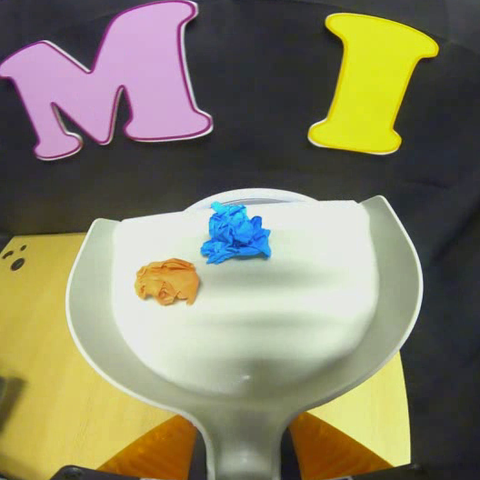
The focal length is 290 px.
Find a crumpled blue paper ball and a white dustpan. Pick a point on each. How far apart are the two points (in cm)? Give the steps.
Crumpled blue paper ball: pixel (235, 234), depth ≈ 18.3 cm
White dustpan: pixel (295, 310), depth ≈ 16.8 cm
Gap across the image ≈ 6.4 cm
Depth gap = 18.3 - 16.8 = 1.5 cm
Total distance = √(gap across the image² + depth gap²) = √(6.4² + 1.5²) = 6.6 cm
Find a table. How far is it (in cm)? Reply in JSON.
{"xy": [40, 337], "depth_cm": 45.4}
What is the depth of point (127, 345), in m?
0.164
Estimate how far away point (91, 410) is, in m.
0.369
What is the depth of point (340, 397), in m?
0.383
